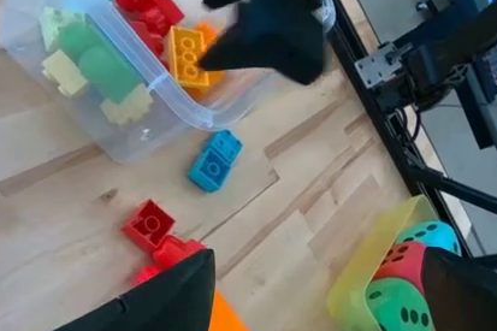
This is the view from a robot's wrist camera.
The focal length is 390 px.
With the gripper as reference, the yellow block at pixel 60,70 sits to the left.
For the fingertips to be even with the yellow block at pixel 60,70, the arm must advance twenty centimetres.
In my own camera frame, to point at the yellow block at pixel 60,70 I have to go up.
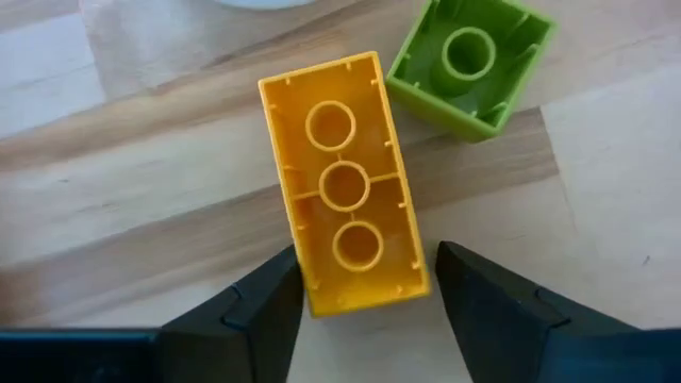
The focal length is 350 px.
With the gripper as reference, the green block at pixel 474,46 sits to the right.
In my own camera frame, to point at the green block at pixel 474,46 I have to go up.
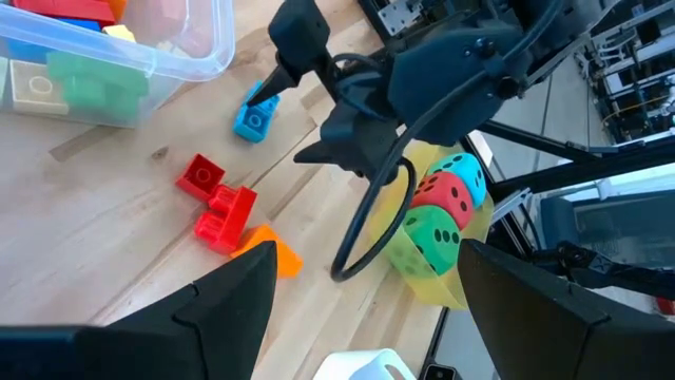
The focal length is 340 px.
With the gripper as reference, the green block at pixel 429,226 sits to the right.
